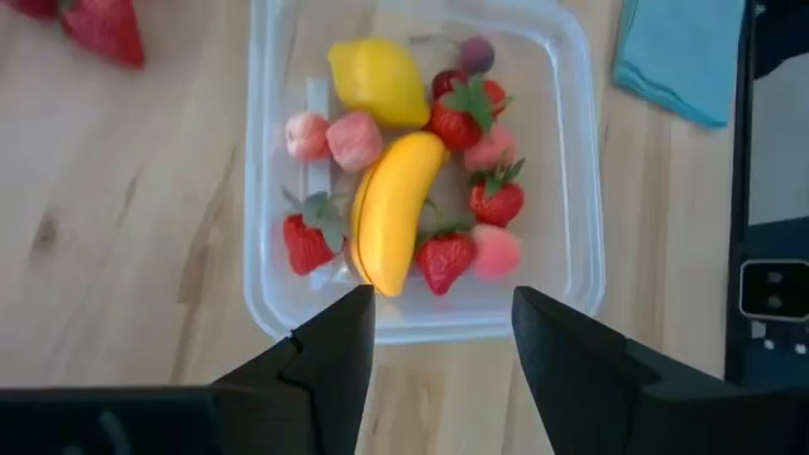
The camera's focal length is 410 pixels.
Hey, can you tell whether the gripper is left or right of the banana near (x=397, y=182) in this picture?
right
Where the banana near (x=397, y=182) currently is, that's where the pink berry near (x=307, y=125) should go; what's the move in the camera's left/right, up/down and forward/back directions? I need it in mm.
46 millimetres right, 29 millimetres down, 3 millimetres forward
